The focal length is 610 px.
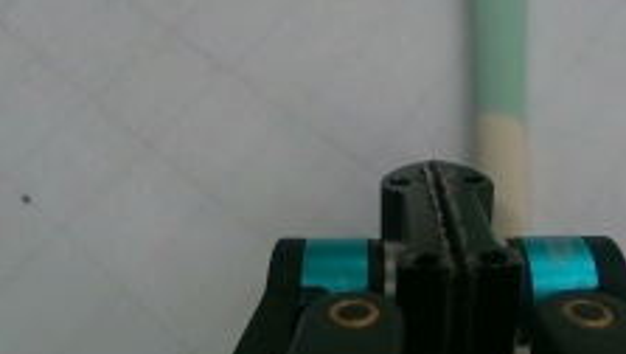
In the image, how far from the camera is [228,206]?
0.400 feet

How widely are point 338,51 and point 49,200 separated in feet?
0.222

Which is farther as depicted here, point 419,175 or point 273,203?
point 273,203

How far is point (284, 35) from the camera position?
13.9 centimetres

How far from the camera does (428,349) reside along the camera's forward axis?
0.075 meters

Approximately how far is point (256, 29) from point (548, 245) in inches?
3.42

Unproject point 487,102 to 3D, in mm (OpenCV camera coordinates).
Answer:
(36, -15, 124)

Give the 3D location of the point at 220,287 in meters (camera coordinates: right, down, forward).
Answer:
(-0.017, 0.021, 0.115)

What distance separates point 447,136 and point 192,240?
0.178ft

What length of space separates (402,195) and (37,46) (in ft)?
0.334

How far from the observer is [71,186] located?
5.09 inches

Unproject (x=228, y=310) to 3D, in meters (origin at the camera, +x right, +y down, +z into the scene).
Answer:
(-0.015, 0.024, 0.112)

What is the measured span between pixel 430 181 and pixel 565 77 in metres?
0.052

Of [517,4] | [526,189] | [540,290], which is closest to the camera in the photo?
[540,290]

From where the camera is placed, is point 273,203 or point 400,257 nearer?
point 400,257

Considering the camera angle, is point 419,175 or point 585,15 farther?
point 585,15

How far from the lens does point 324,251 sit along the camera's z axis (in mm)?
85

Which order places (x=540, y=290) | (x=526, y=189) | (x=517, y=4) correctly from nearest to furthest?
1. (x=540, y=290)
2. (x=526, y=189)
3. (x=517, y=4)

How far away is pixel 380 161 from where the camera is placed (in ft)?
0.399

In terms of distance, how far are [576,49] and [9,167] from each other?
0.123 metres

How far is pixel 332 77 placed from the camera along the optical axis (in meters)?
0.132

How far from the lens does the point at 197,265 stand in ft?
0.385

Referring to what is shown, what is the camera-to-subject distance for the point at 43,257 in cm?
12.3
